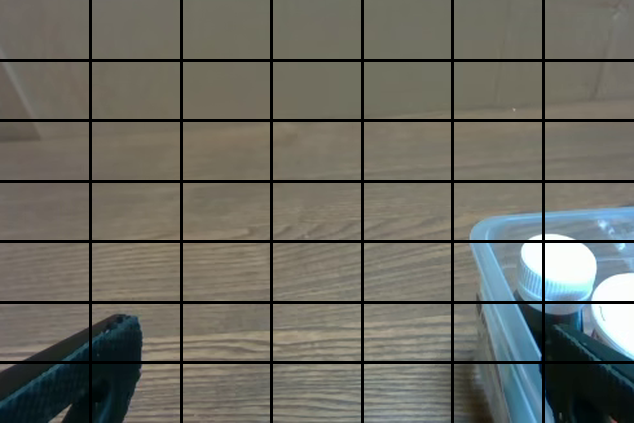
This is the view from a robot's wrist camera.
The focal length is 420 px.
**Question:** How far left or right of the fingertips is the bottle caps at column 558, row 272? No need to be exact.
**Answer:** right: 89 millimeters

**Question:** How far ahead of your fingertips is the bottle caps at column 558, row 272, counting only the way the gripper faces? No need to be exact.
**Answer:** 68 millimeters

